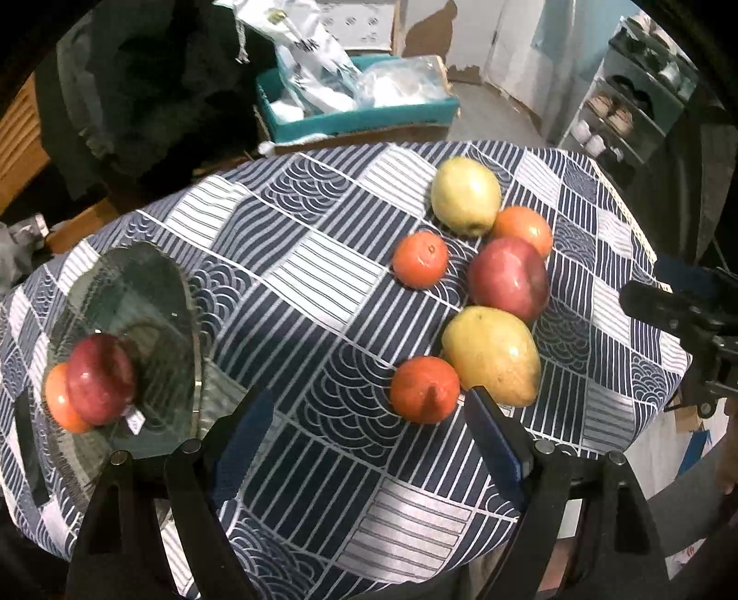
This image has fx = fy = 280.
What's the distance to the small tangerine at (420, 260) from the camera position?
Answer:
20.5 centimetres
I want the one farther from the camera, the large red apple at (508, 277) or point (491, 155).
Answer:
Point (491, 155)
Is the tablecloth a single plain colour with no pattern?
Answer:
No, it's patterned
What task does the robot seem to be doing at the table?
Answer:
Sorting or moving fruit into a bowl
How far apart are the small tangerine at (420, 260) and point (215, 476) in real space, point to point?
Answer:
18.6 centimetres
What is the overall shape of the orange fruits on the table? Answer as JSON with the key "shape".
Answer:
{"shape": "round"}
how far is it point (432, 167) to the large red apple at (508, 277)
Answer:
17.1 centimetres
